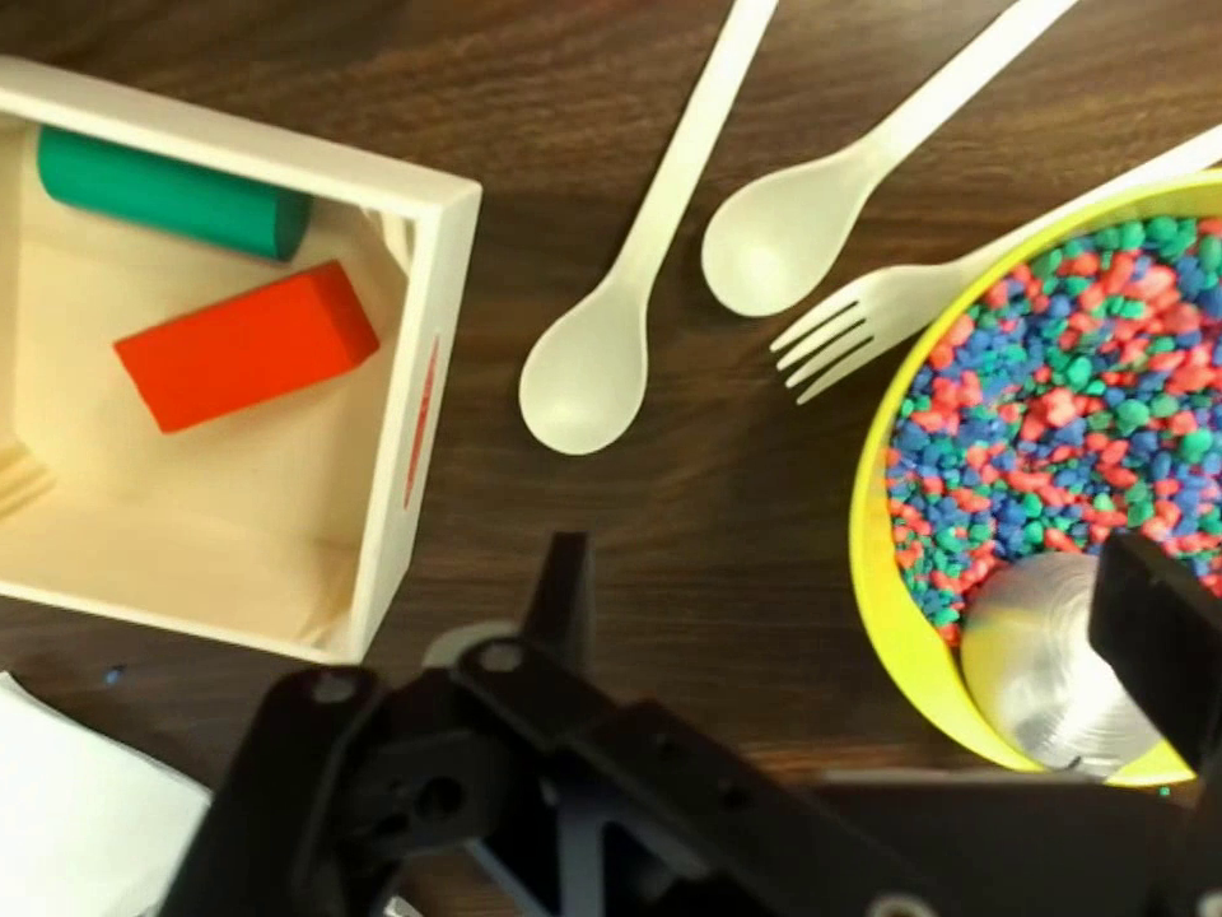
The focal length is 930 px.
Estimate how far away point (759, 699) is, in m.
0.347
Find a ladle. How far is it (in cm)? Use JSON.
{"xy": [1040, 664], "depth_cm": 27.0}
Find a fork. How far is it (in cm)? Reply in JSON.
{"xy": [899, 299], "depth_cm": 28.9}
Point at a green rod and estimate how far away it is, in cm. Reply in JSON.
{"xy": [167, 192], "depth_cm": 24.7}
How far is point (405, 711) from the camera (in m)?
0.111
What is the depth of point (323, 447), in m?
0.304
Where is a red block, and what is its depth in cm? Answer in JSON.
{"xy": [250, 349], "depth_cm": 26.2}
